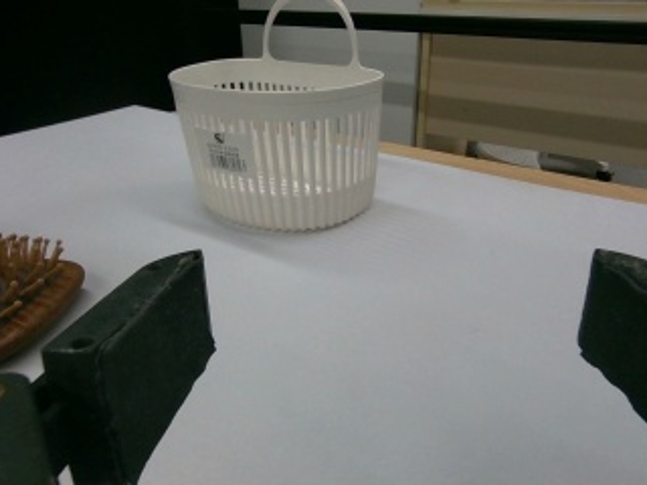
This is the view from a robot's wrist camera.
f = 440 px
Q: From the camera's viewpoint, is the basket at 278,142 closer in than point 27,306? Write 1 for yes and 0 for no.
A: 0
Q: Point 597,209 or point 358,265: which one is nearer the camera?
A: Point 358,265
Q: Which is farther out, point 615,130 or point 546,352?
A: Point 615,130
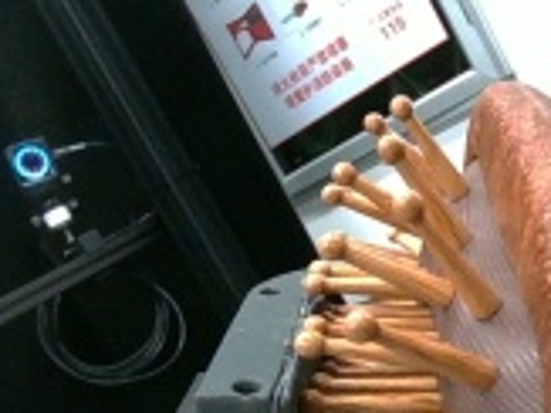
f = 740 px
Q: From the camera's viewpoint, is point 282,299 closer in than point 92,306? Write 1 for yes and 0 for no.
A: 1
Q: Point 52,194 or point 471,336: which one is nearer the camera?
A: Point 471,336
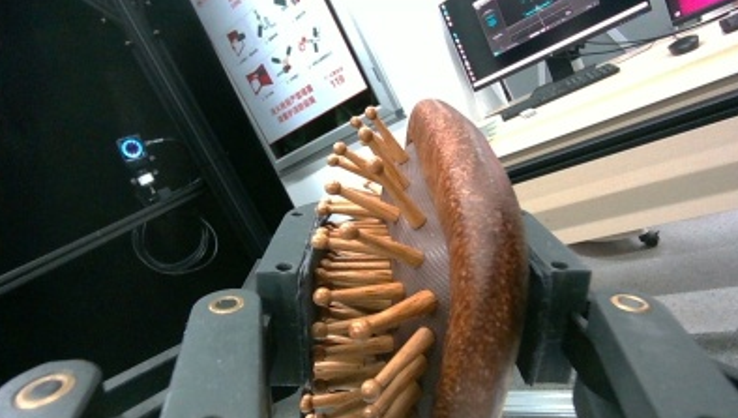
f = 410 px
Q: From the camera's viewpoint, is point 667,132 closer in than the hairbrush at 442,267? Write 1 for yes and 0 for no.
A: 0
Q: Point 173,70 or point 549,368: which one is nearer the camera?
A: Point 549,368
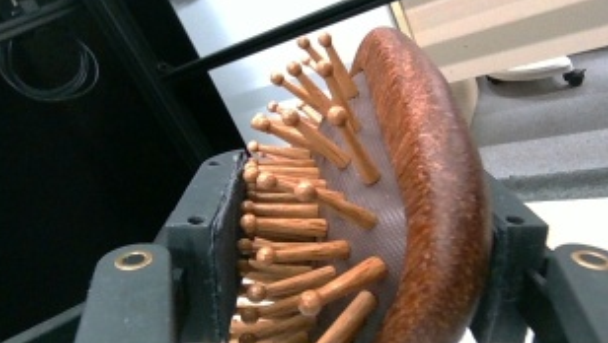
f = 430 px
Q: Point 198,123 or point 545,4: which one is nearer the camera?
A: Point 545,4
